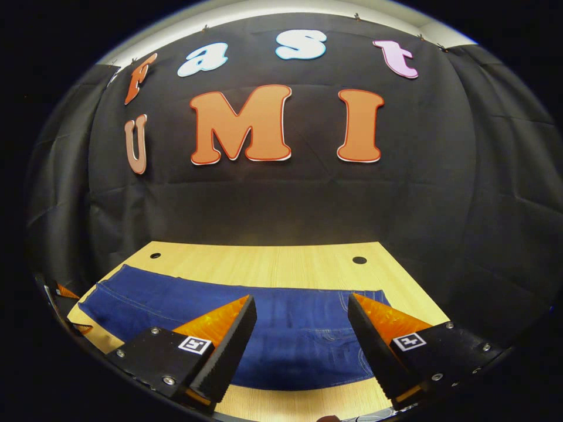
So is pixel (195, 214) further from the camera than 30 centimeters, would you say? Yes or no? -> yes
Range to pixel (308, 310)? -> The camera is 33.1 centimeters from pixel (308, 310).
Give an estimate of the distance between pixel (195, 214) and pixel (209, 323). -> roughly 58.9 centimeters
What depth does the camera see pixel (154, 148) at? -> It's 54.8 centimeters away.
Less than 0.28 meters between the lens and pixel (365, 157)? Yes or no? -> no
